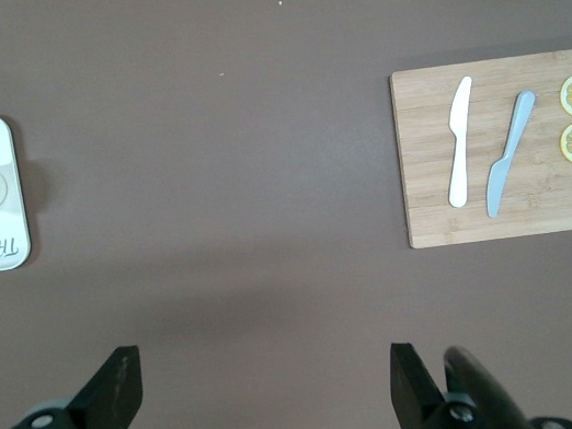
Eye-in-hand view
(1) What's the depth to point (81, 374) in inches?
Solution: 24.2 in
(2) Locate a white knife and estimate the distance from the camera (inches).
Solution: (459, 158), 22.0 in
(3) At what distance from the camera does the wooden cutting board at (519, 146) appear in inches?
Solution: 21.8 in
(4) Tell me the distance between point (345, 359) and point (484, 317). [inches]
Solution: 7.9 in
